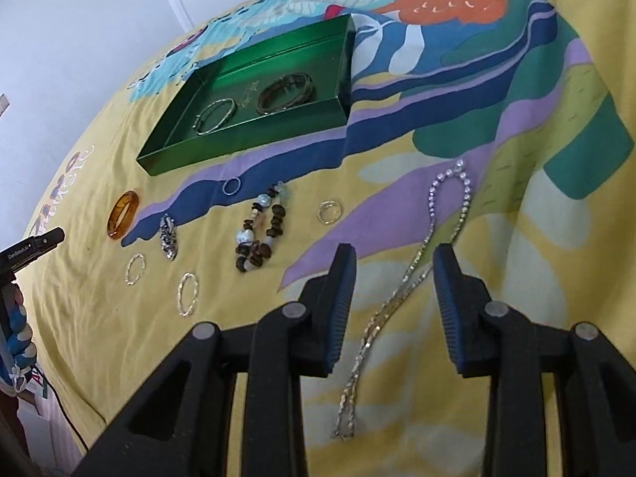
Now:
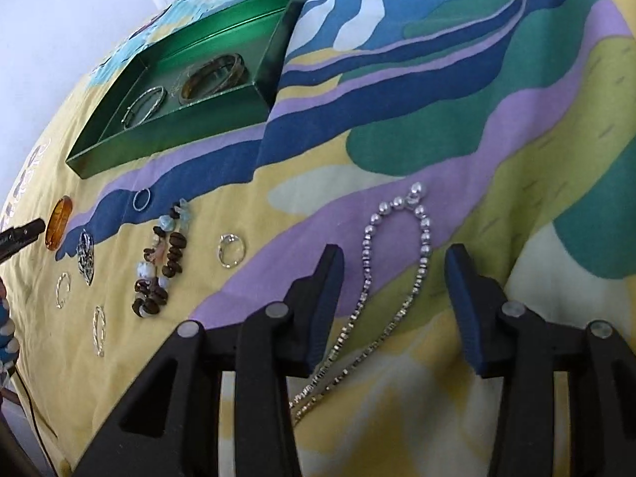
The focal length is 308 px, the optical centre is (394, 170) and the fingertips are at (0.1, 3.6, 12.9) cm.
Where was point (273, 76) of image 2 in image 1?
[344, 93]
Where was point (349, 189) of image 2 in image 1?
[417, 166]
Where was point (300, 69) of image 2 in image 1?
[367, 87]
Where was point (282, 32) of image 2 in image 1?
[346, 59]
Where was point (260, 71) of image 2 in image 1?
[338, 89]
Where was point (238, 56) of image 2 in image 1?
[306, 76]
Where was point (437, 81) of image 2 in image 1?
[470, 96]
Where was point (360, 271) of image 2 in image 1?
[428, 215]
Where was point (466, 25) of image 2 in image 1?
[488, 55]
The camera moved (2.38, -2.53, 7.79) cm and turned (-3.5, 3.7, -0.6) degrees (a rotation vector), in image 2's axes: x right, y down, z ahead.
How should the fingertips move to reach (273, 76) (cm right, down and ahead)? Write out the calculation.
In image 1: (344, 93)
Lens distortion: too large to triangulate
Depth ≈ 20.7 cm
Right of the camera ≈ -9.0 cm
Down from the camera ≈ -6.9 cm
From the fingertips = (right, down, depth) - fingertips = (-9.0, -6.9, 20.7) - (0.1, 3.6, 12.9) = (-9.1, -10.5, 7.8) cm
Between the fingers? no
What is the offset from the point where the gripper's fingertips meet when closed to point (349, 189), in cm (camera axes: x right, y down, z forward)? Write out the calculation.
In image 1: (417, 166)
Lens distortion: small
Without the rotation = (417, 166) rotated by (3.5, -3.7, 0.6) degrees = (397, 147)
Parallax in x = 397 - 349 = 48 px
Pixels from centre = 397 - 394 = 3 px
Depth = (focal length · move right - pixels from centre · move ahead) / parallax = (308 · 2.38 - 3 · 7.79) / 48 = (733.04 - 23.37) / 48 = 709.67 / 48 = 14.8 cm
Right of the camera = (x - centre x) · depth / focal length = (349 - 394) · 14.8 / 308 = -2.2 cm
Down from the camera = (y - centre y) · depth / focal length = (189 - 170) · 14.8 / 308 = 0.9 cm
From the fingertips = (right, down, depth) - fingertips = (-2.2, 0.9, 14.8) - (0.1, 3.6, 12.9) = (-2.3, -2.7, 1.9) cm
Between the fingers? no
